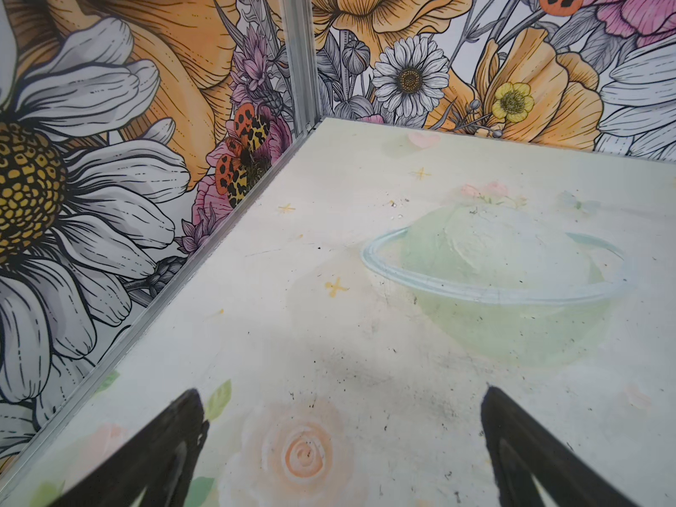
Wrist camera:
(1) The point at (332, 124) nearer to the lens than the point at (552, 350)?
Solution: No
(2) The point at (471, 290) nearer to the lens than the point at (237, 231)?
Solution: Yes
(3) The point at (288, 79) nearer to the lens than the point at (587, 202)?
Solution: No
(4) Does the point at (655, 284) sit beyond the 10 cm mark from the camera?
Solution: Yes
(5) How far is the point at (655, 284) away from the point at (552, 350), in cm? Just the number.
Solution: 13.9
(6) What is the distance between the point at (471, 290) and the point at (237, 231), measured point to point, in cm? Just the number.
Solution: 27.4
